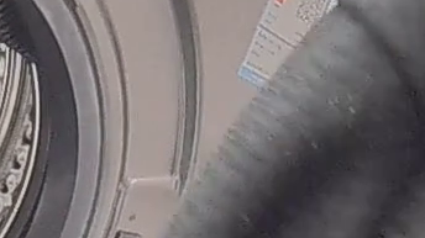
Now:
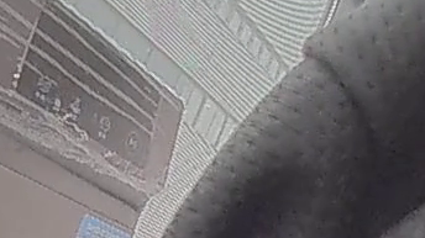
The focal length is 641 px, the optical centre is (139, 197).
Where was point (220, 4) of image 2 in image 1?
out of view
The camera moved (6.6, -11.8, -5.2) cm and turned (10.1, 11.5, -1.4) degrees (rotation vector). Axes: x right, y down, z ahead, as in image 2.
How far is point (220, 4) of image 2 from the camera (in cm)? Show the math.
Match in image 1: out of view, so can't triangulate
Depth ~ 185.5 cm
